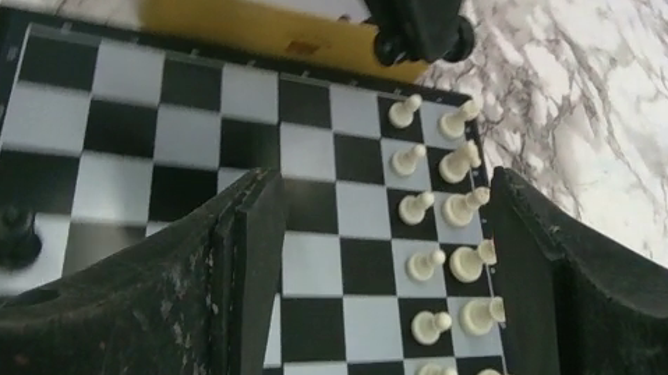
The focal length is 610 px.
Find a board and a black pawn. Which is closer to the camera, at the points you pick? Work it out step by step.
Board: at (126, 120), depth ~ 29.5 cm
Black pawn: at (14, 243), depth ~ 24.1 cm
Compare the depths: 24.1 < 29.5
Answer: black pawn
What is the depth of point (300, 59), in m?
0.366
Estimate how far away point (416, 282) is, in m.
0.331
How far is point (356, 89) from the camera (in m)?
0.377
